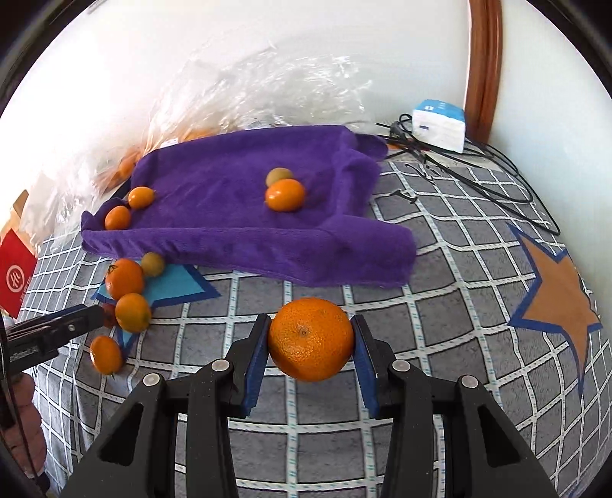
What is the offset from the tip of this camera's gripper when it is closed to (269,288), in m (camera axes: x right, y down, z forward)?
(-0.032, -0.016, 0.044)

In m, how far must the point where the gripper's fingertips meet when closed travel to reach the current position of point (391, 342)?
0.053

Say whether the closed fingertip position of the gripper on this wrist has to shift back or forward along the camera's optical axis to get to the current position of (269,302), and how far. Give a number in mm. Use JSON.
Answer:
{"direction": "forward", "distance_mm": 37}

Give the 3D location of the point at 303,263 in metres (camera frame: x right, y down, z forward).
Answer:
(-0.005, 0.002, 0.162)

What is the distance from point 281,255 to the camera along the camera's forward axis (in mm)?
163

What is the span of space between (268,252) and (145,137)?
1.414 feet

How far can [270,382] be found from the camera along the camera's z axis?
0.426ft

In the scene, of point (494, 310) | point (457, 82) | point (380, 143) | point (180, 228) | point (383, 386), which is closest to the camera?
point (383, 386)

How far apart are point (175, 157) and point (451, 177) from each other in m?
0.411

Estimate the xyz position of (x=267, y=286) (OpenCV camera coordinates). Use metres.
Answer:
(-0.033, 0.019, 0.175)

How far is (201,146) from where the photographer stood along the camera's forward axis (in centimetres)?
30.6

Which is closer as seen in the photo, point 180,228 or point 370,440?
point 370,440

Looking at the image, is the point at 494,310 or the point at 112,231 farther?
the point at 112,231

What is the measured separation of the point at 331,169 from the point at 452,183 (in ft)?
0.503

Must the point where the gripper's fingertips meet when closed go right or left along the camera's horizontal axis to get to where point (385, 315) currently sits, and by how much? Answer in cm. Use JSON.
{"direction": "right", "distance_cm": 4.9}

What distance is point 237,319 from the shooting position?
0.524ft

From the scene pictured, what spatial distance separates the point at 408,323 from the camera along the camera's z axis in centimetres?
14.4

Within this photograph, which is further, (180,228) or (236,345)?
(180,228)

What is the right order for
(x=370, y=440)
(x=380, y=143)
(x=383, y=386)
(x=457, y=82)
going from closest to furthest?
(x=383, y=386) → (x=370, y=440) → (x=380, y=143) → (x=457, y=82)

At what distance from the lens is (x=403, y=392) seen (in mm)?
64

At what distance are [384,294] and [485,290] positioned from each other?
0.281 feet

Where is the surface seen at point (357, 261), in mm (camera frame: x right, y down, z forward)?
(31, 0, 155)

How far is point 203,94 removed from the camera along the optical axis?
0.323m

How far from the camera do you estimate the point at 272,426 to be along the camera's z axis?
0.369 feet

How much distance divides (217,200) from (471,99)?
55.5 centimetres

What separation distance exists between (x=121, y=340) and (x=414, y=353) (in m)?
0.233

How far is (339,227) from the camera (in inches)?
6.01
